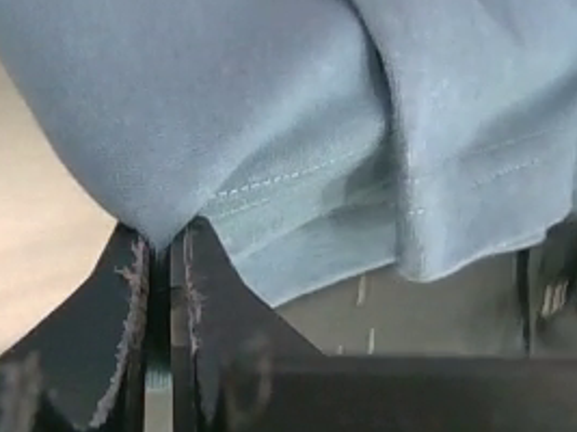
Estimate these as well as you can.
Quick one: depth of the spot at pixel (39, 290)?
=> 12.2 inches or so.
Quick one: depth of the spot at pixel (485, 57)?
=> 8.2 inches or so.
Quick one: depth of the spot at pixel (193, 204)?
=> 5.9 inches or so.
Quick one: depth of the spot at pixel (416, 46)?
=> 7.8 inches or so.
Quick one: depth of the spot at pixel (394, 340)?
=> 16.1 inches or so.
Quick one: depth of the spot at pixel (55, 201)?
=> 12.0 inches or so.
